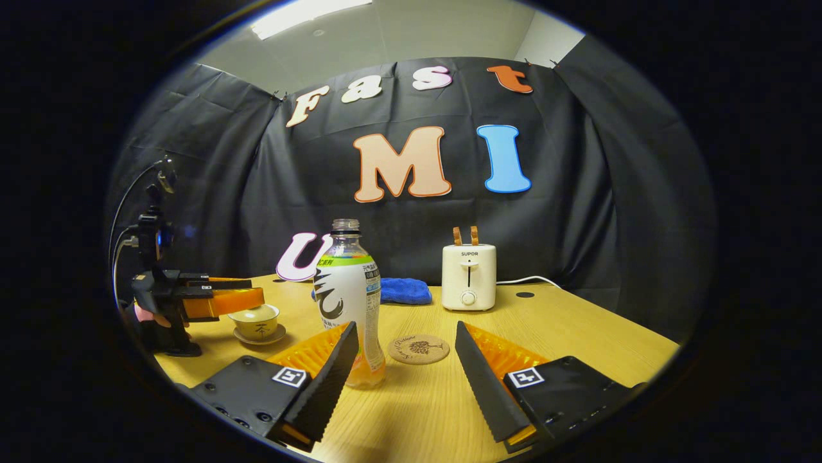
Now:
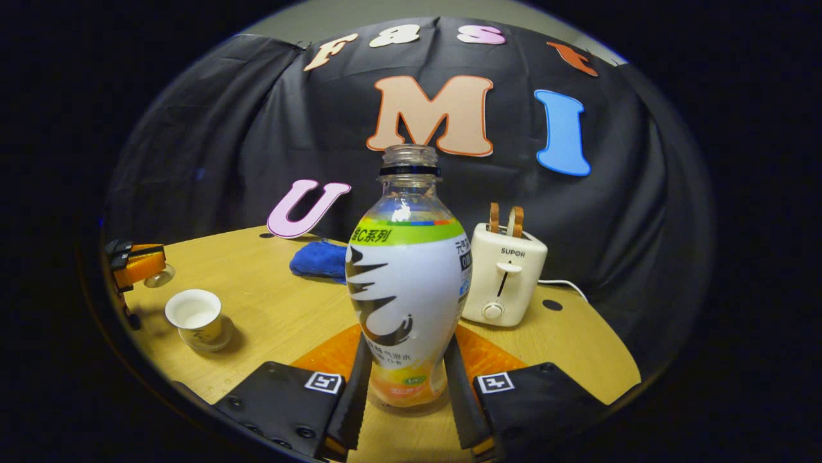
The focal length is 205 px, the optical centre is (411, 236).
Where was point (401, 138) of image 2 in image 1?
[381, 190]
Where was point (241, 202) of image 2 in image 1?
[248, 254]
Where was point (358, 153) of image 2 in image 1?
[348, 206]
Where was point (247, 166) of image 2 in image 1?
[247, 220]
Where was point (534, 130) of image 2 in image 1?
[480, 164]
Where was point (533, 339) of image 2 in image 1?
[510, 318]
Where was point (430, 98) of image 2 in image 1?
[398, 152]
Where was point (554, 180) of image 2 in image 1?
[502, 199]
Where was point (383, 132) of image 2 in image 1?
[366, 186]
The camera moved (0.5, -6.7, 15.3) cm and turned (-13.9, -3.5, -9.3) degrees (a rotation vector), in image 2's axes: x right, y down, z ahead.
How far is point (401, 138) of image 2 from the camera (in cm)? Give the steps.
Same point in image 1: (381, 190)
Lens distortion: too large to triangulate
Depth by eye ≈ 57.4 cm
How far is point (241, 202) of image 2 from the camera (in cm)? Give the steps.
Same point in image 1: (248, 254)
Lens distortion: too large to triangulate
Depth by eye ≈ 84.8 cm
